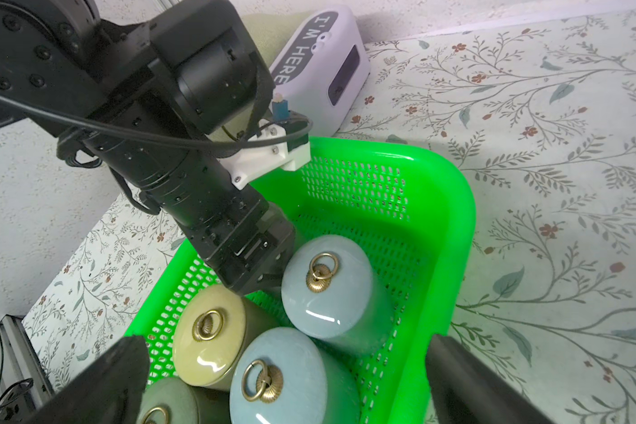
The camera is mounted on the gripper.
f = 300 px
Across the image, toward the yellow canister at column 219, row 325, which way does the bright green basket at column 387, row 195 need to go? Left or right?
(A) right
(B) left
B
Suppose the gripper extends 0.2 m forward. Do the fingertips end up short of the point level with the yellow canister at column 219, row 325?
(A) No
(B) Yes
A
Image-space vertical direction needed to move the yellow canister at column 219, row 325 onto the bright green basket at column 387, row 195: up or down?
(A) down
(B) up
B
